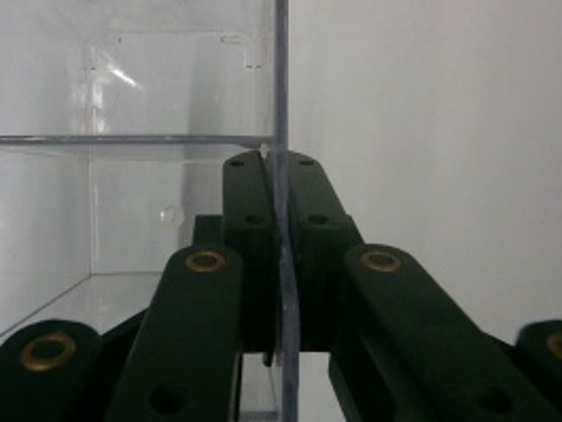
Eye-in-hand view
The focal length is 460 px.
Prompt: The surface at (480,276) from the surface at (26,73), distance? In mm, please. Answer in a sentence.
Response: The surface at (480,276) and the surface at (26,73) are 203 mm apart.

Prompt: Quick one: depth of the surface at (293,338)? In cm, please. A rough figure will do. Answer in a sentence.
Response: The surface at (293,338) appears at a camera distance of 8 cm.

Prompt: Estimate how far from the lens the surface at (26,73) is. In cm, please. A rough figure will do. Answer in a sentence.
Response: The camera is separated from the surface at (26,73) by 17 cm.

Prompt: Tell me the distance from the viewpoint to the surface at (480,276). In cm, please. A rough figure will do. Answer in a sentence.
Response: From the lens, the surface at (480,276) is about 20 cm away.

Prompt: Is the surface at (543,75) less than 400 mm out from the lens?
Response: yes

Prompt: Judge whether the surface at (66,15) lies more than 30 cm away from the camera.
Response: no

